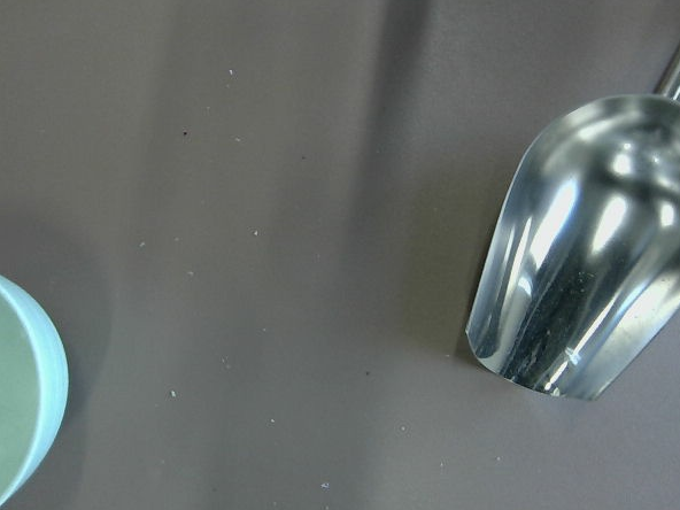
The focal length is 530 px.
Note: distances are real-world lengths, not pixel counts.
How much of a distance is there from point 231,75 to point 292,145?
0.054 meters

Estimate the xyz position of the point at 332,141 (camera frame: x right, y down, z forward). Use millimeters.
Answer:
(-4, -63, 296)

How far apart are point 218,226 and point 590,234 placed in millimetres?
193

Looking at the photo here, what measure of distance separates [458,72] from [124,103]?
0.191m

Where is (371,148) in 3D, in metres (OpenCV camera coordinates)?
(0.017, -0.059, 0.294)

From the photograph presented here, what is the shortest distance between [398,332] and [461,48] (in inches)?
6.28

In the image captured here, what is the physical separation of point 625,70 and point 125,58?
27.9 cm

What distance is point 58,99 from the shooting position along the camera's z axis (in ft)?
1.016

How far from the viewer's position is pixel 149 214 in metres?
0.302

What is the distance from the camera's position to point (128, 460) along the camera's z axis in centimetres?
29.7

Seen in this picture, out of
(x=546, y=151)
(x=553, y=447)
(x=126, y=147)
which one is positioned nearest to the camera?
(x=546, y=151)

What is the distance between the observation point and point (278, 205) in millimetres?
297

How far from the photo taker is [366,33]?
297 mm

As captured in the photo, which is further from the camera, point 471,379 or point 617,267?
point 471,379

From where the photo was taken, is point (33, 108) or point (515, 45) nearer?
point (515, 45)

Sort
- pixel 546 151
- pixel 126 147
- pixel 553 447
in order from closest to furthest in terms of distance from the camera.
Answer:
pixel 546 151, pixel 553 447, pixel 126 147

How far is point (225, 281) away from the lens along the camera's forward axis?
0.297 metres

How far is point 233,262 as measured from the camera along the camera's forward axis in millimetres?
297

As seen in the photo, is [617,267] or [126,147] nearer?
[617,267]

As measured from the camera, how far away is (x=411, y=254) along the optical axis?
0.290 meters

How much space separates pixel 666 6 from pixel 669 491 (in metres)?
0.254

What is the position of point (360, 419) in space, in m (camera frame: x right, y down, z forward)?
(0.011, 0.089, 0.288)

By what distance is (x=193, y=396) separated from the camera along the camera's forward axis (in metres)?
0.296
